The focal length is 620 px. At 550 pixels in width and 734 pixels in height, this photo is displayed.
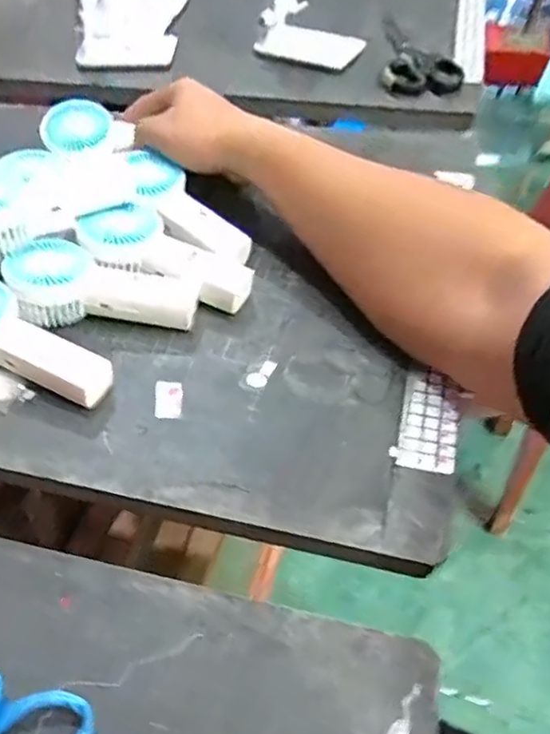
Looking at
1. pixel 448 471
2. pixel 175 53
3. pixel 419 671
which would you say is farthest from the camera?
pixel 175 53

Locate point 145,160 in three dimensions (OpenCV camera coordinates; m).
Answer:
(-0.109, -0.161, 0.528)

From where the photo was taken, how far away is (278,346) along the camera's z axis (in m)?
0.453

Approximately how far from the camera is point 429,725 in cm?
27.9

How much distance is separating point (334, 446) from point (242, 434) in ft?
0.189

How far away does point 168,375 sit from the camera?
1.383 ft

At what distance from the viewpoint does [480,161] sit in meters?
2.191

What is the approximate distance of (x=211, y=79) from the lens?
731 mm

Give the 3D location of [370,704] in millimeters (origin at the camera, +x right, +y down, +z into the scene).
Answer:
(46, 162, 283)

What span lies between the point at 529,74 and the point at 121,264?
57.7 centimetres

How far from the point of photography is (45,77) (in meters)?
0.733

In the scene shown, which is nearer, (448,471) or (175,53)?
(448,471)

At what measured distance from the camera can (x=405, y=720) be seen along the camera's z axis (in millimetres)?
279

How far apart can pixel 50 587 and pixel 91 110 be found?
446 millimetres

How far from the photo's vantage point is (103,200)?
0.493 metres

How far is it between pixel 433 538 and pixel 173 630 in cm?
15.2

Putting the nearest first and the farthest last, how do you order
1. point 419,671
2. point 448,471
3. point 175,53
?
point 419,671
point 448,471
point 175,53

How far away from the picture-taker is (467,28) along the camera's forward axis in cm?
100.6

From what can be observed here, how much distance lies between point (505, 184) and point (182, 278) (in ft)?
6.576

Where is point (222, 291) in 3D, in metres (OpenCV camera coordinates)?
(-0.040, -0.049, 0.458)

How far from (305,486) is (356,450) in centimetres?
4.2
